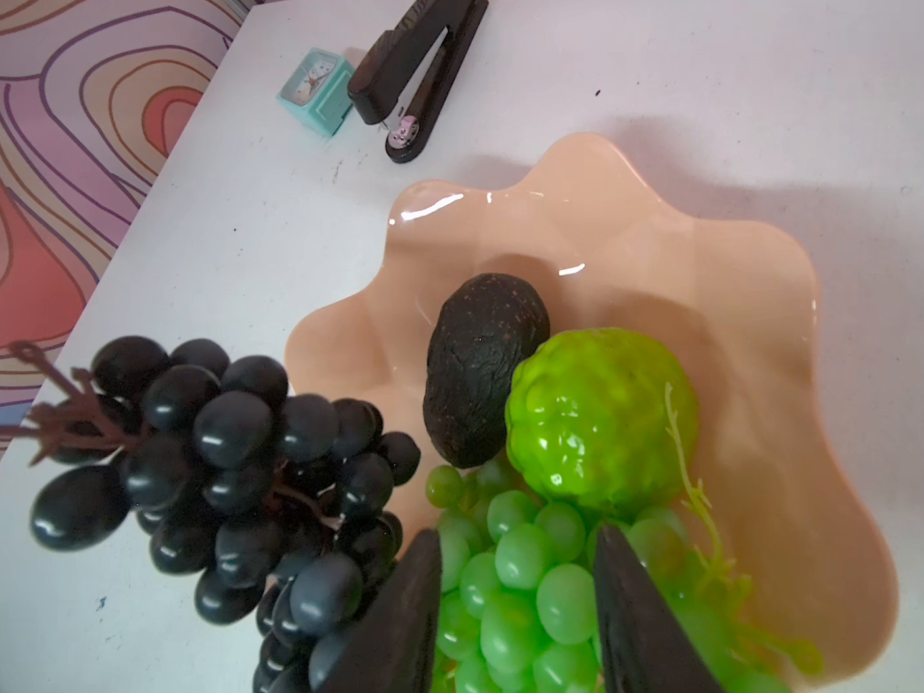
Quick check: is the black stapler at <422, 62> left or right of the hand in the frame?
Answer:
Left.
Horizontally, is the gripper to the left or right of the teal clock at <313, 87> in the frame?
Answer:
Right.
